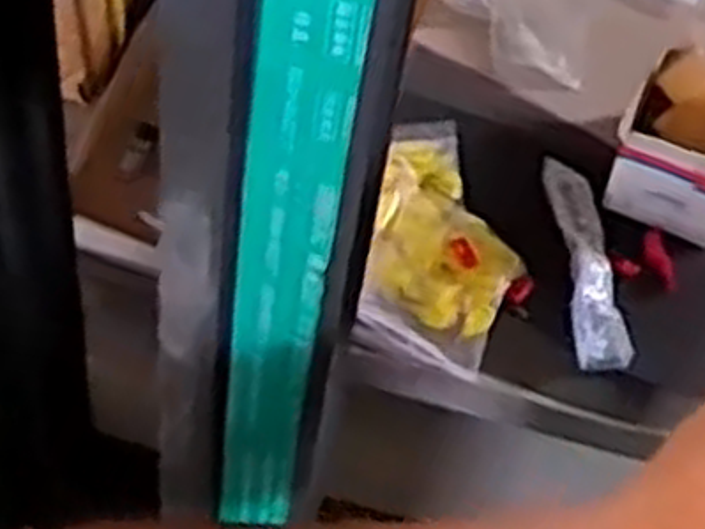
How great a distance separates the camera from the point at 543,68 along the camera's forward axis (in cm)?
112.5

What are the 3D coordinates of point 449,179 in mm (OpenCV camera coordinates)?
(78, -68, 1033)

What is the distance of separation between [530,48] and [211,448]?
756mm

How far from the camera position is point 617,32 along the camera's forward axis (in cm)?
114.0

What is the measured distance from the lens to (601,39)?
3.741 feet

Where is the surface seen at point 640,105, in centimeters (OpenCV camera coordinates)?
(23.7, -13.1, 105.4)

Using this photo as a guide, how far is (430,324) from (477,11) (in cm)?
32.2

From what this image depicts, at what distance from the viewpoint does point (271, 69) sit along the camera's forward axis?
31.0cm

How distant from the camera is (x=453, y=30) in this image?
1.117 meters

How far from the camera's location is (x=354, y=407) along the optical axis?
984 mm

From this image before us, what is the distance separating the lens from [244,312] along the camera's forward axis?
1.279ft

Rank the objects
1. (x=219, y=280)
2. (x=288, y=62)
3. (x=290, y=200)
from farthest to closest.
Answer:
(x=219, y=280) > (x=290, y=200) > (x=288, y=62)

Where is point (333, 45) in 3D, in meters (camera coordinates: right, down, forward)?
(-0.004, -0.051, 0.298)

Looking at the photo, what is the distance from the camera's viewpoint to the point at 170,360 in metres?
0.423

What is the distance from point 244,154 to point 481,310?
0.648 metres

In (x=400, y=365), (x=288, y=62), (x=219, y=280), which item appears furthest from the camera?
(x=400, y=365)

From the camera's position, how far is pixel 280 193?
0.344m

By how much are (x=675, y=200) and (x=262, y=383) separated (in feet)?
2.153

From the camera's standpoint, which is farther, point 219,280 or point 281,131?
point 219,280

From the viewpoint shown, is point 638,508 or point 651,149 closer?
point 638,508

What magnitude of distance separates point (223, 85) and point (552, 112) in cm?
80.1

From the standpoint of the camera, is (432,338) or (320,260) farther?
(432,338)

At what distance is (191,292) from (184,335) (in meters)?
0.022
